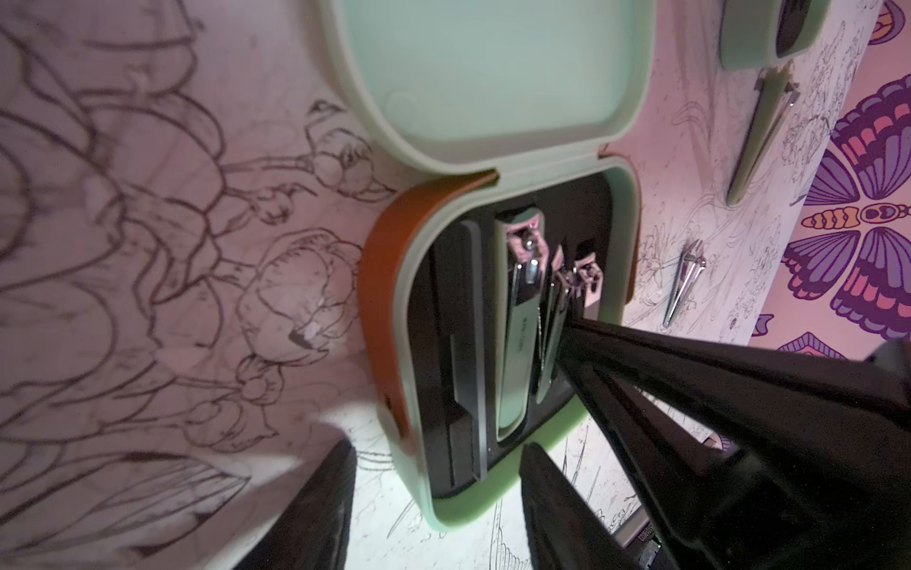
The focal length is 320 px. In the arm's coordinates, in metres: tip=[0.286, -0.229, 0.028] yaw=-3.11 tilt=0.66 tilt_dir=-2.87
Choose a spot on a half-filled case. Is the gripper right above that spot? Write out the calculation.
Half-filled case: at (495, 91)
Spot straight below the gripper: (430, 450)
Offset right in the image ≈ 0.018 m
Offset up in the image ≈ 0.094 m
Image right, in the arm's axes = (cos(yaw), sin(yaw)) = (cos(-3.11), sin(-3.11)) = (-1.000, -0.032)
Image up, in the arm's axes = (-sin(yaw), cos(yaw)) = (0.032, -1.000)
Move = offset right × image right + offset up × image up = 0.018 × (-1.000, -0.032) + 0.094 × (0.032, -1.000) = (-0.015, -0.095) m
Goal = tip + move = (0.286, -0.229) + (-0.015, -0.095) = (0.271, -0.324) m
Distance to move = √((-0.015)² + (-0.095)²) = 0.096 m
Lined up (within 0.02 m)? 0.096 ≥ 0.02, so no
